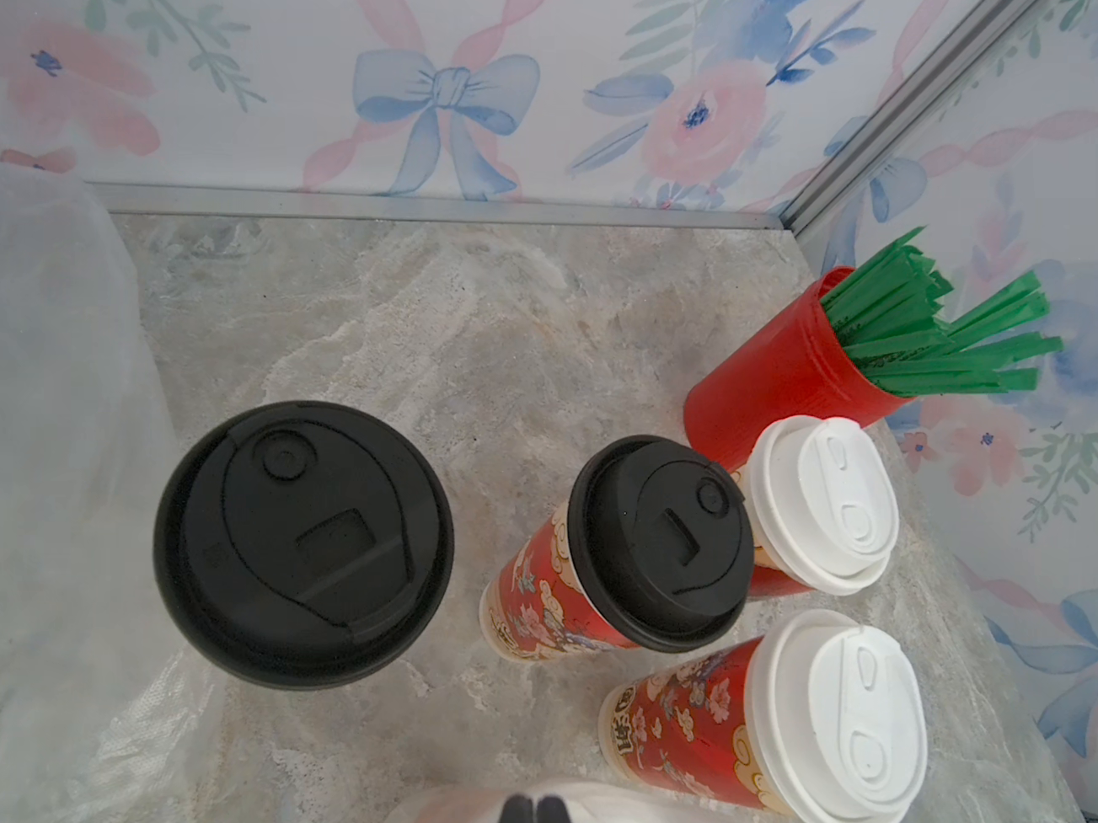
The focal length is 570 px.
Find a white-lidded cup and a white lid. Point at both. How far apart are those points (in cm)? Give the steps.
White-lidded cup: at (822, 506), depth: about 27.0 cm
White lid: at (834, 703), depth: about 22.9 cm
Offset across the image: about 7.6 cm
Depth offset = 27.0 - 22.9 = 4.1 cm
Straight-line distance = sqrt(offset across the image^2 + depth offset^2) = sqrt(7.6^2 + 4.1^2) = 8.6 cm
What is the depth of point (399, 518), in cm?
18.1
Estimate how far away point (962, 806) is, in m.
0.48
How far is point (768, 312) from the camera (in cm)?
60.9
